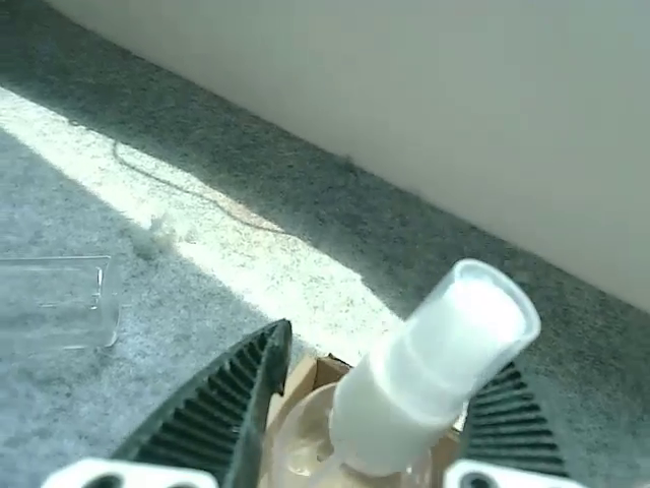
Operator: What's the range from the camera to the spot at pixel [590, 288]?
Robot: I'd say 31.7 cm.
Operator: From where this photo was taken, how far away is the spot at pixel [123, 60]?
Robot: Its depth is about 42.7 cm.
Operator: camera to the spot at pixel [369, 143] distance pls
Robot: Its depth is about 36.0 cm.
Operator: What's the depth of the spot at pixel [204, 336] in this frame?
Robot: It's roughly 23.2 cm from the lens.
Operator: Estimate depth: the spot at pixel [113, 248].
Robot: Roughly 26.2 cm.
Operator: Tell me how far into the scene the spot at pixel [235, 129] sits, measured from the camera.
Robot: Roughly 37.6 cm.
Operator: What's the camera depth reading for the spot at pixel [551, 449]?
Robot: About 7.9 cm.
